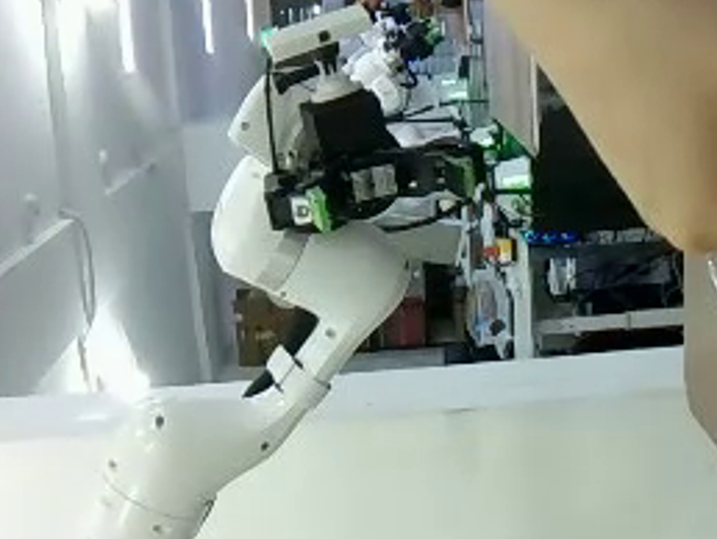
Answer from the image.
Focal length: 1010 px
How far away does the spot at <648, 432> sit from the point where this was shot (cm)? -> Around 138.9 cm.
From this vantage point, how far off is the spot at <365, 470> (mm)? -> Around 1418 mm.
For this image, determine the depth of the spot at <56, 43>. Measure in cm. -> Around 375.1 cm.
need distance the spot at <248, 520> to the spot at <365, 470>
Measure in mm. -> Around 187 mm.
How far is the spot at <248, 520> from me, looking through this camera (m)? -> Around 1.430 m.
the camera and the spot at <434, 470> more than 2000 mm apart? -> Nope.
